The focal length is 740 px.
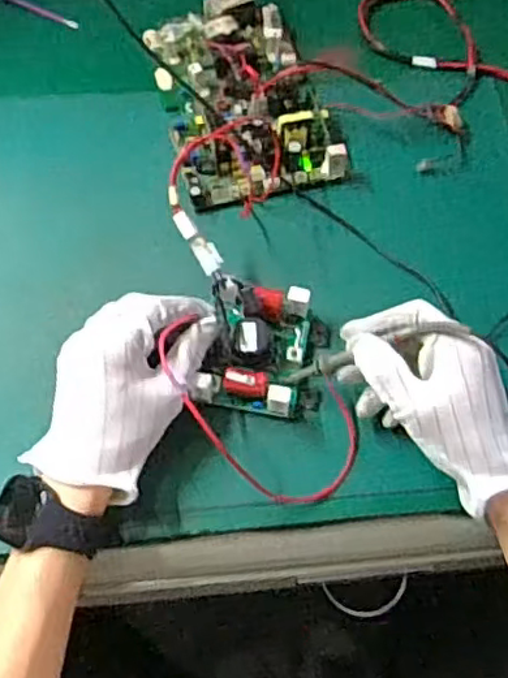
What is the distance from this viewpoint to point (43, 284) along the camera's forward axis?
1.774ft

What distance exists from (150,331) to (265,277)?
12.6 centimetres

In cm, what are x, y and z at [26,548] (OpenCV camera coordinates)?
(-12.9, 12.0, 42.1)

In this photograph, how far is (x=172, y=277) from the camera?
53.9 cm

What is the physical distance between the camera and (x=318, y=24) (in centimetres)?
74.5

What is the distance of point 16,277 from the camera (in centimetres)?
54.2

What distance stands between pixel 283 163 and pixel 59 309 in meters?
0.202

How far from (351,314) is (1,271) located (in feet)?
0.839

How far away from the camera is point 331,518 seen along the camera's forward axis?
0.486 metres

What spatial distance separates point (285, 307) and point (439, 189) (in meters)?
0.178

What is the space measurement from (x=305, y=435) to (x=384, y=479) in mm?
60

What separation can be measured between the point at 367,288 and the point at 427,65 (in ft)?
0.758

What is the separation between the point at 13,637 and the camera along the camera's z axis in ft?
1.311

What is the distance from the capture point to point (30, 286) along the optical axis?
54.0 centimetres

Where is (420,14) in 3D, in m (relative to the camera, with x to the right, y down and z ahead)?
(0.144, -0.281, 0.647)

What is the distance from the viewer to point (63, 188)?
571 mm

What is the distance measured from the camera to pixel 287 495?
48.4 cm

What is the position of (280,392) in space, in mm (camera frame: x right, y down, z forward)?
(17, 35, 476)
